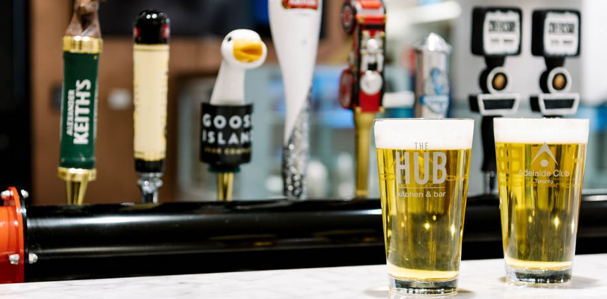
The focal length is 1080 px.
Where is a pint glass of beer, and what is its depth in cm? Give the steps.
Position in the image: (423, 199)
Edges: (423, 120), (423, 292)
Span in the image = 292 - 120 = 172 px
Physical span ~ 15.7 cm
Depth = focal length * physical span / span in the image = 1080 * 15.7 / 172 = 98.6 cm
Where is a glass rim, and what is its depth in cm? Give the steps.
Position in the image: (420, 119)
Edges: (373, 120), (472, 119)
Span in the image = sqrt((472 - 373)**2 + (120 - 119)**2) = 99 px
Physical span ~ 9.1 cm
Depth = focal length * physical span / span in the image = 1080 * 9.1 / 99 = 99.3 cm
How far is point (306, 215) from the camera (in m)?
1.212
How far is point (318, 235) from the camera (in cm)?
120.9
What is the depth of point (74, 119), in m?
1.249
